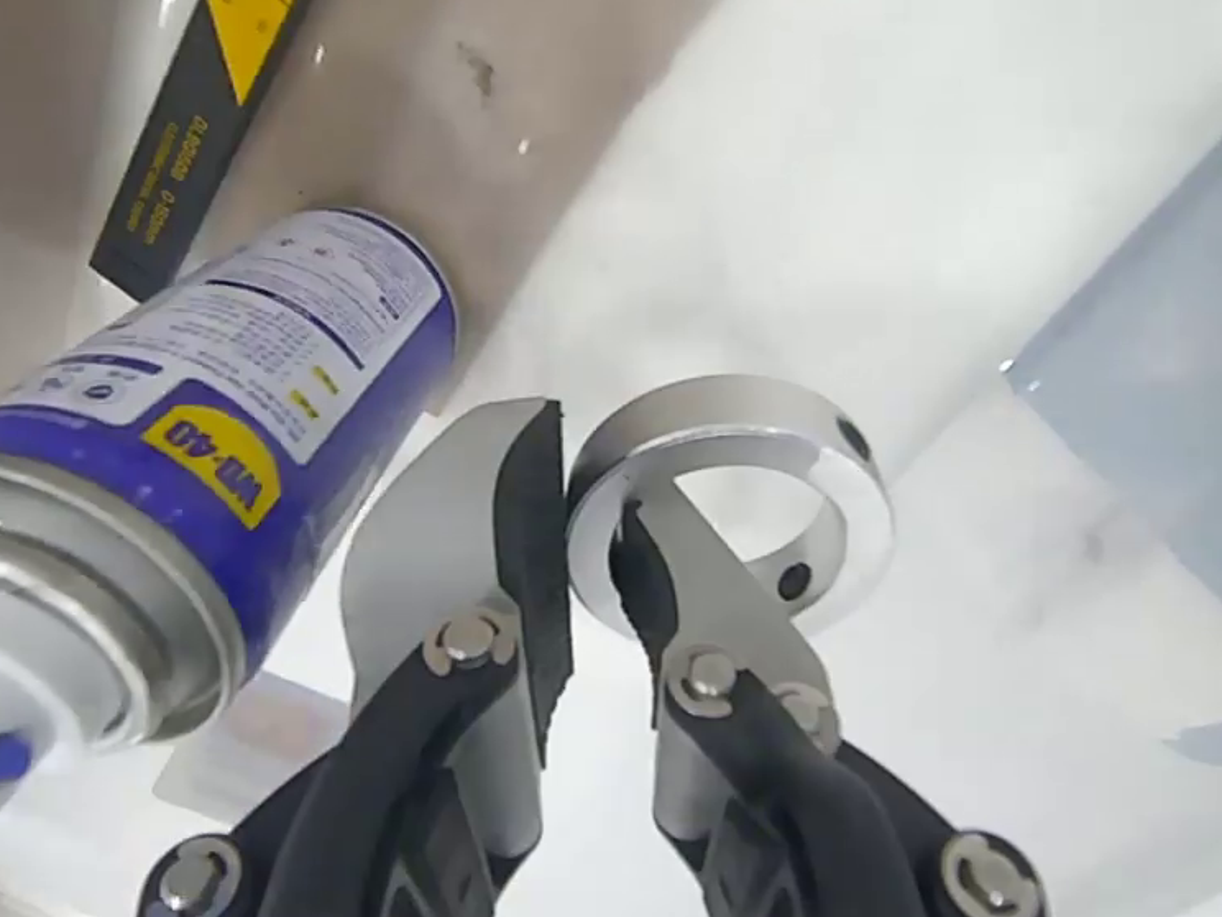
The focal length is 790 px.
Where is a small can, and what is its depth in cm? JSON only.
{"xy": [94, 557], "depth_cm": 7.7}
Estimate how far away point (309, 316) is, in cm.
11.8
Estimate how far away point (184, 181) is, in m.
0.147
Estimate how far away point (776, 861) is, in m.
0.077
